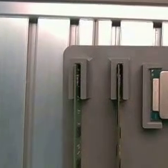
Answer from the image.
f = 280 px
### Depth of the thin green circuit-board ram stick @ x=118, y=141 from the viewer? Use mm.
Roughly 244 millimetres.

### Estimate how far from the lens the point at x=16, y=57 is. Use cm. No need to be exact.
Approximately 28 centimetres.

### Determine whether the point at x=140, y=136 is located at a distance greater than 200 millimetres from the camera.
yes

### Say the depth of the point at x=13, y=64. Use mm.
Close to 278 millimetres.

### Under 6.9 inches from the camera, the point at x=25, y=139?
no

